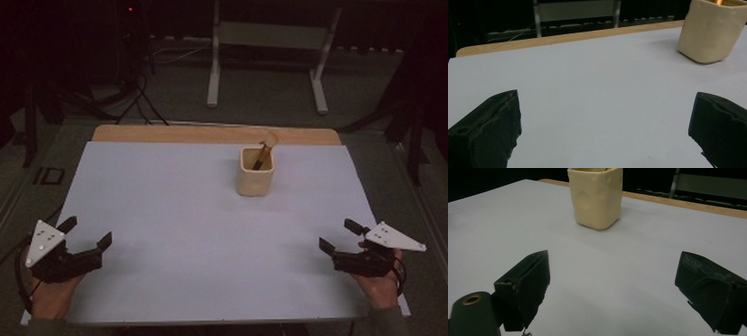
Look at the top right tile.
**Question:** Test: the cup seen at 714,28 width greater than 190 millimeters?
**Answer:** nope

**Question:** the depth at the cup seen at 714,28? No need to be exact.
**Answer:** Estimated at 34 centimeters.

